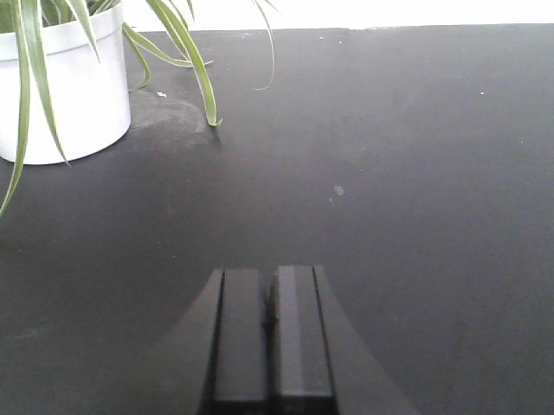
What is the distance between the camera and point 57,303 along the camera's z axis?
0.285 meters

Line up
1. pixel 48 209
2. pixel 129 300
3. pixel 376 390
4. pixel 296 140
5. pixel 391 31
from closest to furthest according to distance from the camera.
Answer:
pixel 376 390
pixel 129 300
pixel 48 209
pixel 296 140
pixel 391 31

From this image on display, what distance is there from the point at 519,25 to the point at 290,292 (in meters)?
0.776

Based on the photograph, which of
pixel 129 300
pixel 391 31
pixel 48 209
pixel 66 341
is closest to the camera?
pixel 66 341

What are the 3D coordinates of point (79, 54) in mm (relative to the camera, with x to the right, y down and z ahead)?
(-160, -115, 366)

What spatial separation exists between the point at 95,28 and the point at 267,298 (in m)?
0.336

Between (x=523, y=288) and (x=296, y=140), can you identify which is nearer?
(x=523, y=288)

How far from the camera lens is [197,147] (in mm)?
438

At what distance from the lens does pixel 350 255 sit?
1.014 feet

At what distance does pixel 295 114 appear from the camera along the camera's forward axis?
0.488 meters

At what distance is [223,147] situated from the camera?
1.433 ft

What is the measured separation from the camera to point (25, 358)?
0.253 meters

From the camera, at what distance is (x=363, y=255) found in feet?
1.012

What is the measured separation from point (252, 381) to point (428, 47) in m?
0.658

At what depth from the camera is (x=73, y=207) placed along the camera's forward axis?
1.201 feet

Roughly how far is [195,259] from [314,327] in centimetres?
22.8

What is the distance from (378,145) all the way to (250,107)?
0.535ft

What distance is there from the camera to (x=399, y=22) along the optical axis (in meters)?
0.765

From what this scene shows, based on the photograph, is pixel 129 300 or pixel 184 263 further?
pixel 184 263

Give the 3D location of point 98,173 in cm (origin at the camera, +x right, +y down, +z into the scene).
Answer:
(-15.9, -1.5, 40.4)

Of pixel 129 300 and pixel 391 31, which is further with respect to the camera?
pixel 391 31

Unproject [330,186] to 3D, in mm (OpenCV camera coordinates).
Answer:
(56, -2, 376)

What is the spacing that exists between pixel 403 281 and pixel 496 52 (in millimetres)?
482
